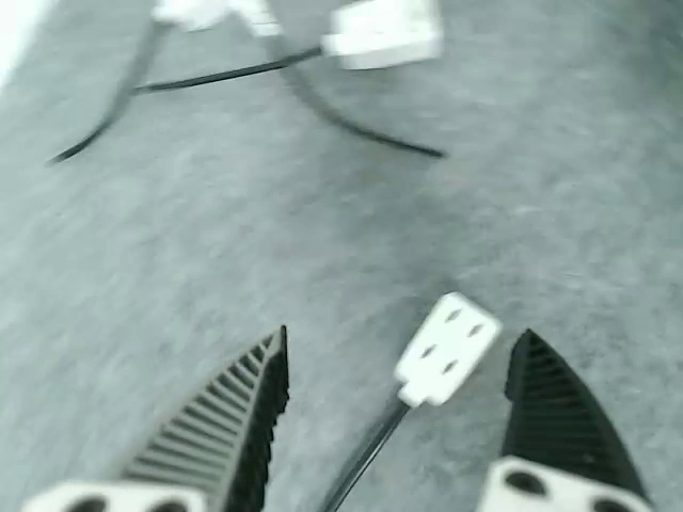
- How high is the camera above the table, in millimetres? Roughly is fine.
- It's 262 millimetres up.
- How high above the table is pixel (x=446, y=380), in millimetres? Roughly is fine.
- Its height is 19 millimetres.
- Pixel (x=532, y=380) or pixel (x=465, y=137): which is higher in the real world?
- Pixel (x=532, y=380) is higher.
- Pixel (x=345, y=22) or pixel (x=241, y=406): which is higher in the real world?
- It's pixel (x=241, y=406).
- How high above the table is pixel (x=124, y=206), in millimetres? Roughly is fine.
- It's 0 millimetres up.
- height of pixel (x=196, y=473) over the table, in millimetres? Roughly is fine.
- Its height is 188 millimetres.
